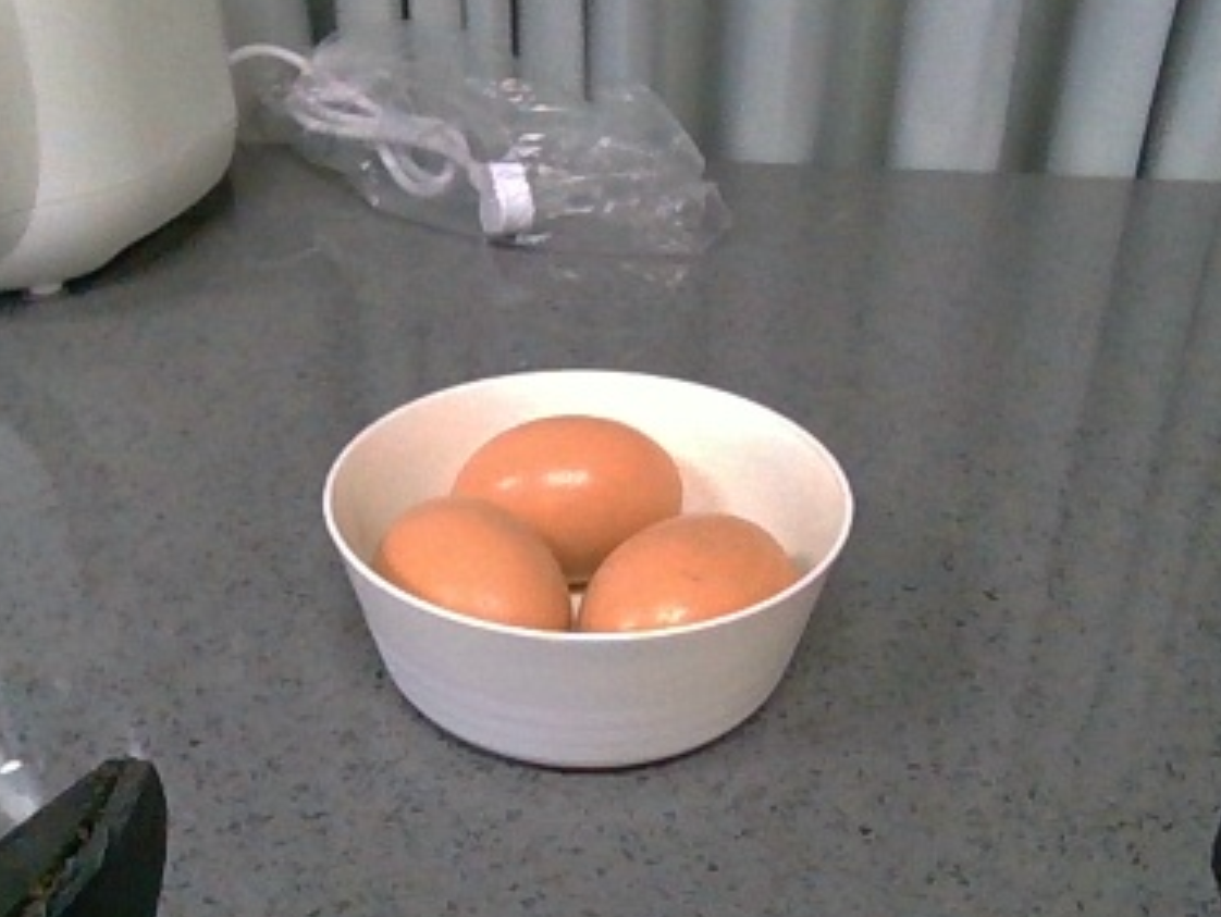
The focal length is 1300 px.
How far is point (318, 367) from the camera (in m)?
0.467
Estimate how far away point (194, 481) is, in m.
0.395
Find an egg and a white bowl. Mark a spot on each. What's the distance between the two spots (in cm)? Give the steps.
Egg: pixel (687, 569), depth ≈ 27.1 cm
White bowl: pixel (556, 699), depth ≈ 26.0 cm
Gap across the image ≈ 3.7 cm
Depth gap = 27.1 - 26.0 = 1.1 cm
Distance = sqrt(gap across the image^2 + depth gap^2) = sqrt(3.7^2 + 1.1^2) = 3.9 cm
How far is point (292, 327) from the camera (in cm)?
49.7
